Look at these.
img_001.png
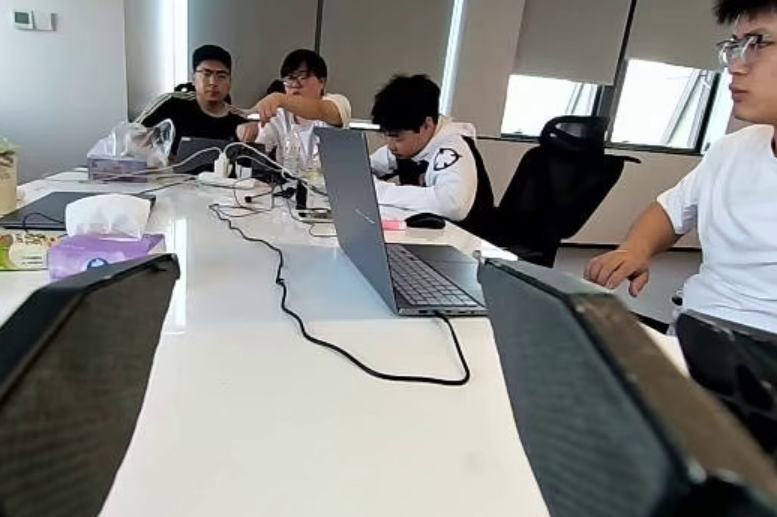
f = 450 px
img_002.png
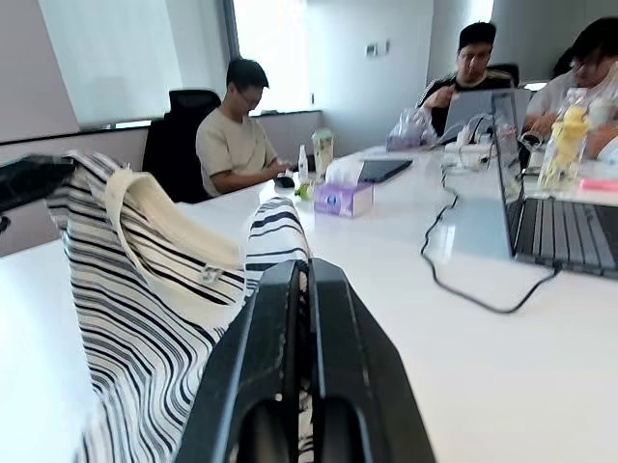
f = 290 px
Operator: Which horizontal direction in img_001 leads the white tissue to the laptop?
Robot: right
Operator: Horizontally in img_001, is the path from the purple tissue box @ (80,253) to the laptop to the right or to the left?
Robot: right
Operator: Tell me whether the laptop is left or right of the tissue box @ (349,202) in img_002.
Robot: right
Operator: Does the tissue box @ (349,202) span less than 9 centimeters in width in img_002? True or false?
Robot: true
